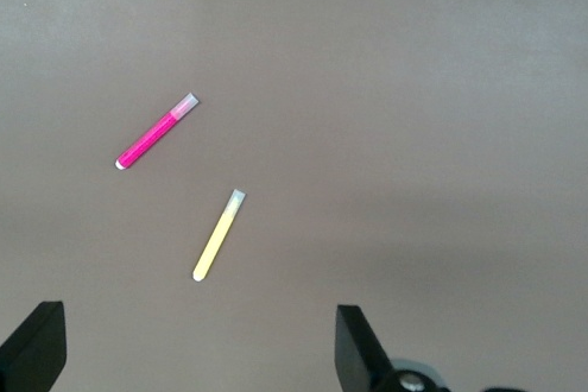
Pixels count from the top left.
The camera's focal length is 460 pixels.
Looking through the camera, the yellow pen seen at (217, 235) is about 604 mm away.
